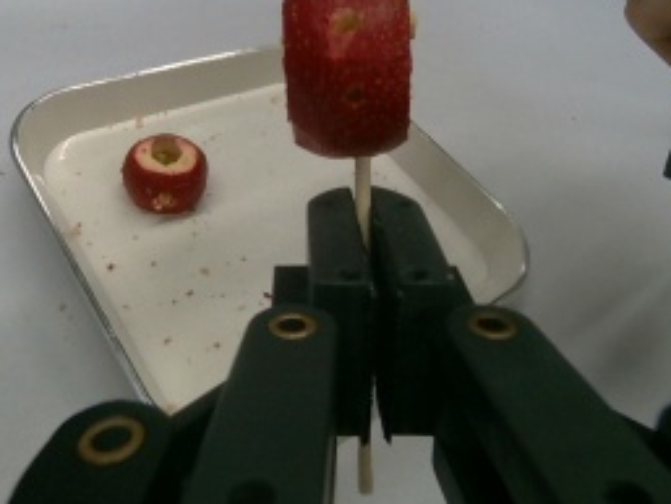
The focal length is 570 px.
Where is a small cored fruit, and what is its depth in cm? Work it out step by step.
Location: (163, 163)
Endpoints: (124, 173), (207, 173)
Apparent span = 207 − 124 = 83 px
Actual span ≈ 2.8 cm
Distance = focal length × actual span / apparent span = 570 × 2.8 / 83 = 19.2 cm
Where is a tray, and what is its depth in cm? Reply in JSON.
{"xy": [176, 272], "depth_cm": 18.6}
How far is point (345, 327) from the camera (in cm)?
7.7
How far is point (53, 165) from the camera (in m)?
0.205
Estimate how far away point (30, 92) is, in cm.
23.1
